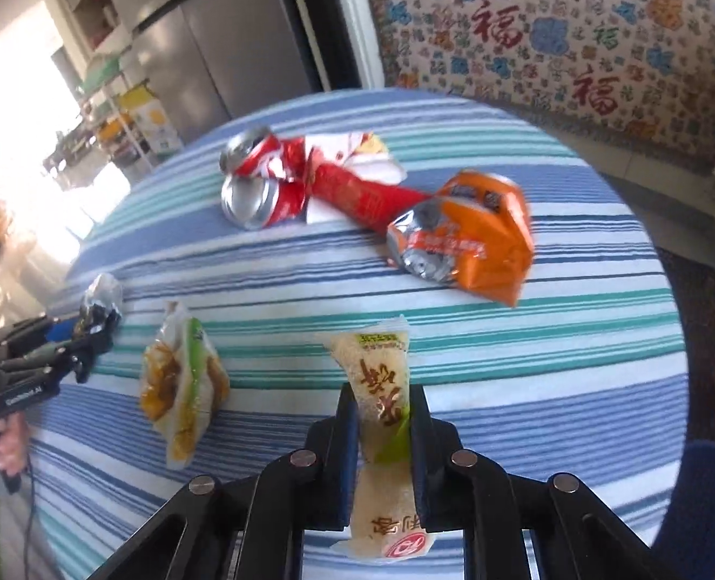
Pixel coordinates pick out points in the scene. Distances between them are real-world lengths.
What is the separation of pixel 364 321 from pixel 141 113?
1893 mm

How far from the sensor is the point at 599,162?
66.7cm

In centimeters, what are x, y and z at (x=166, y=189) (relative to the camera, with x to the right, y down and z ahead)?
(-23.8, -12.7, 35.2)

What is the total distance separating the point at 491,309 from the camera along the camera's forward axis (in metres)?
0.18

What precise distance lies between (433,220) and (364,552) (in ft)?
0.53

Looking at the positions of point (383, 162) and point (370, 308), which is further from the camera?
point (383, 162)

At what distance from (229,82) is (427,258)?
113.7 cm

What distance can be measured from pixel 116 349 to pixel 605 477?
34.0 cm

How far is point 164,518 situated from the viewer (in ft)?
0.16

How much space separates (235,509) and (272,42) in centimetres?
105.1

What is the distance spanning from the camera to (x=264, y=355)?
0.19 meters

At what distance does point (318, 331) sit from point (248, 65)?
1041 millimetres

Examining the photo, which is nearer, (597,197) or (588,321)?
(588,321)

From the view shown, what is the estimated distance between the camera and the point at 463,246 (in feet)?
0.56

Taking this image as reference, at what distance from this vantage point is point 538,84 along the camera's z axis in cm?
59.5

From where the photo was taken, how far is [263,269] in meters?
0.23

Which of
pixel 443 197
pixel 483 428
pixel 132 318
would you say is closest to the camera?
pixel 483 428

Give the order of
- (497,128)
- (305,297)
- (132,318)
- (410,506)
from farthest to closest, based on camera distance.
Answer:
1. (497,128)
2. (132,318)
3. (305,297)
4. (410,506)

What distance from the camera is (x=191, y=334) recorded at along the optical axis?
16.2 centimetres

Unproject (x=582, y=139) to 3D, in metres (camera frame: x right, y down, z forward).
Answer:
(0.564, -0.398, 0.645)

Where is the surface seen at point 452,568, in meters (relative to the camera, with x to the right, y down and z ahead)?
(0.039, 0.121, 0.103)

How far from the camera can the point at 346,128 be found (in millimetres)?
331

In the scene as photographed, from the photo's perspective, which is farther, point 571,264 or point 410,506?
point 571,264
